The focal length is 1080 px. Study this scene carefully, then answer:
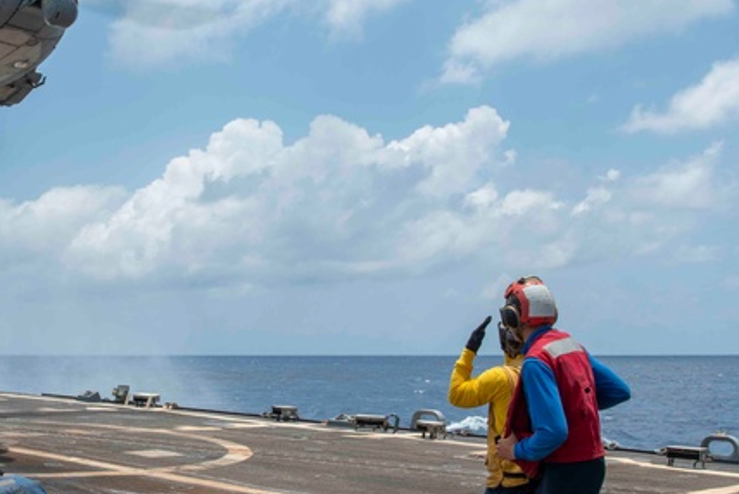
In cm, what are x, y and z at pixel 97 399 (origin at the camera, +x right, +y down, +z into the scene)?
(-834, 469, 3230)

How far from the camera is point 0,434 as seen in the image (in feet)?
67.1

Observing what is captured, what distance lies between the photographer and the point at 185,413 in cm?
2757

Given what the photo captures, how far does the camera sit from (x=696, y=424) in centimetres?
7772

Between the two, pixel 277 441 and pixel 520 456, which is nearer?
pixel 520 456

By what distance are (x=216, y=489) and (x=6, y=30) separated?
27.1ft

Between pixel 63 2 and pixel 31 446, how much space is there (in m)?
7.61

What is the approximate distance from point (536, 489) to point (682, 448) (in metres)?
13.6

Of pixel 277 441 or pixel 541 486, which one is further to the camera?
pixel 277 441

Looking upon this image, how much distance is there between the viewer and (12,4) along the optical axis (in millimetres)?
16523

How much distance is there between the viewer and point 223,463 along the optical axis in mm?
16487

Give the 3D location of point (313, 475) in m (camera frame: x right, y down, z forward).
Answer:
(-0.81, 3.26, 15.30)

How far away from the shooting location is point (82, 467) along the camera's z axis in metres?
15.5

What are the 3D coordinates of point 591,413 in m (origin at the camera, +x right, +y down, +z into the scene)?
(1.14, 0.88, 5.87)

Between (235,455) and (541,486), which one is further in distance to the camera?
(235,455)

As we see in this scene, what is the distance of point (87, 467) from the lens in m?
15.5

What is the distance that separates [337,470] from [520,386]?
10.5 m

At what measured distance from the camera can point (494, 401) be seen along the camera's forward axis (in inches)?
247

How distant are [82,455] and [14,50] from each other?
22.2ft

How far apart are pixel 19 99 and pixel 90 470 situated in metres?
7.84

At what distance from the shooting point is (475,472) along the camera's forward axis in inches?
643
